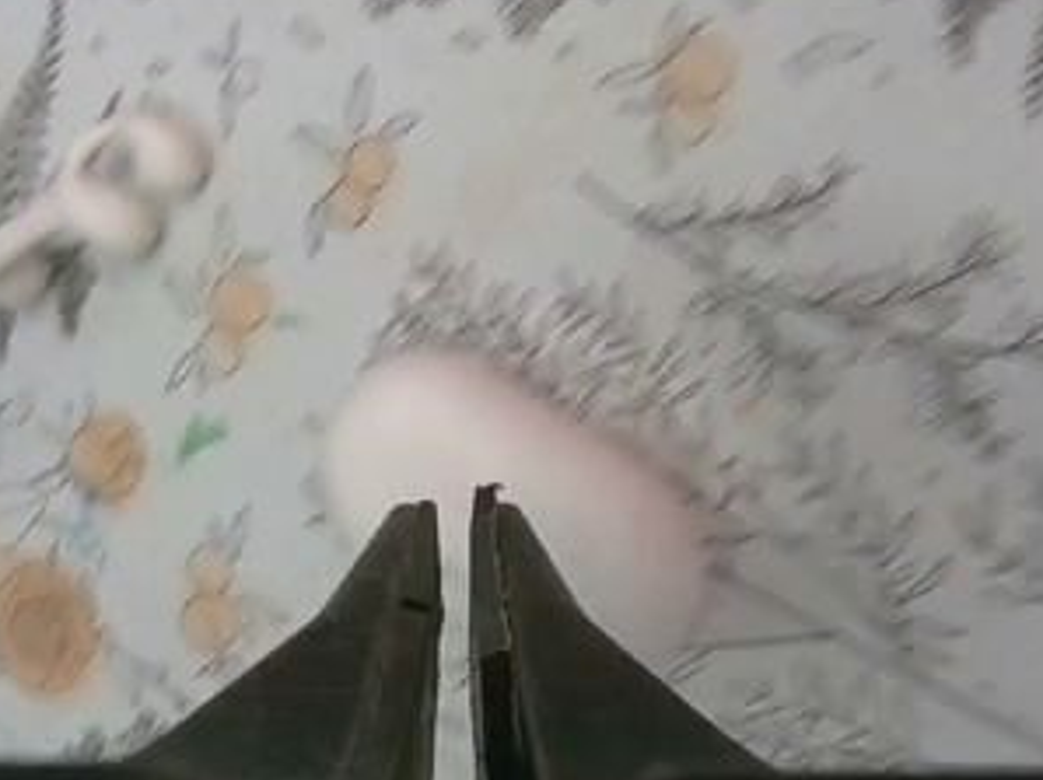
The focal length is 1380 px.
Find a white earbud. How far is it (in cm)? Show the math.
Location: (89, 211)
Edges: (54, 182), (131, 258)
Size in the image = √((131 - 54)² + (258 - 182)²) = 108 px
Physical size ≈ 2.0 cm
Depth = focal length × physical size / size in the image = 1380 × 2.0 / 108 = 25.6 cm
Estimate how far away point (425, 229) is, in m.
0.240
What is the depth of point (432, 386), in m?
0.227
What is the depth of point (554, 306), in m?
0.230
